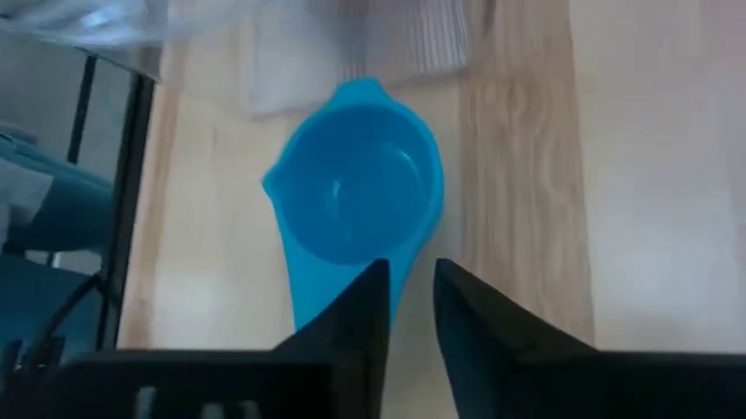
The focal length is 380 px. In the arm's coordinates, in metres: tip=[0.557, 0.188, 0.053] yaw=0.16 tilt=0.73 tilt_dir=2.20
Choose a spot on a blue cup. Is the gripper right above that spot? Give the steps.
Blue cup: pixel (353, 182)
Going straight down, the gripper lands at: (449, 287)
Gap right in the image ≈ -0.035 m
Gap up in the image ≈ 0.043 m
Image right, in the arm's axes = (cos(yaw), sin(yaw)) = (cos(0.16), sin(0.16)) = (0.987, 0.159)
Image up, in the arm's axes = (-sin(yaw), cos(yaw)) = (-0.159, 0.987)
Move = gap right × image right + gap up × image up = -0.035 × (0.987, 0.159) + 0.043 × (-0.159, 0.987) = (-0.041, 0.037) m
New position = tip + move = (0.557, 0.188) + (-0.041, 0.037) = (0.516, 0.225) m
Distance to move = √((-0.041)² + 0.037²) = 0.055 m
Lined up (within 0.02 m)? 0.055 ≥ 0.02, so no
